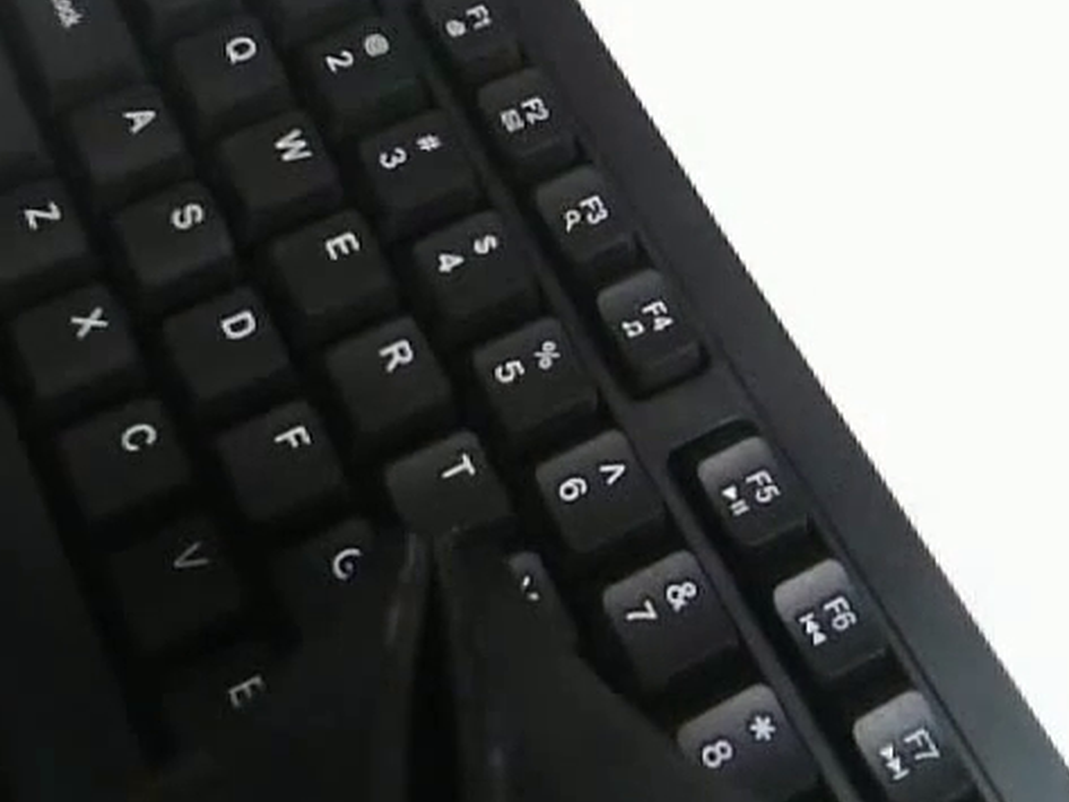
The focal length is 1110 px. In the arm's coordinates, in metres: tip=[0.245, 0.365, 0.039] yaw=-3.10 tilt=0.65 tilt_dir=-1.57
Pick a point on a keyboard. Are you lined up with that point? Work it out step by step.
Keyboard: at (202, 224)
Going straight down, the gripper lands at: (414, 674)
Gap right in the image ~ -0.032 m
Gap up in the image ~ 0.063 m
Image right, in the arm's axes = (cos(yaw), sin(yaw)) = (cos(-3.10), sin(-3.10)) = (-0.999, -0.042)
Image up, in the arm's axes = (-sin(yaw), cos(yaw)) = (0.042, -0.999)
Move = gap right * image right + gap up * image up = -0.032 * (-0.999, -0.042) + 0.063 * (0.042, -0.999) = (0.035, -0.062) m
Target = tip + move = (0.245, 0.365) + (0.035, -0.062) = (0.280, 0.303) m
Distance to move = sqrt(0.035**2 + (-0.062)**2) = 0.071 m
Lined up (within 0.02 m)? 0.071 >= 0.02, so no
